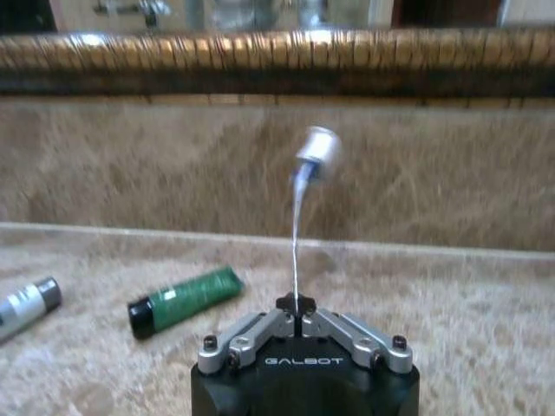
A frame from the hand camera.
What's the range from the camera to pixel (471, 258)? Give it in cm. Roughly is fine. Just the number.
31
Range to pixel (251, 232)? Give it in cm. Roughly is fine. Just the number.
35
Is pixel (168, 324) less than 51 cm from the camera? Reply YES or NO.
YES
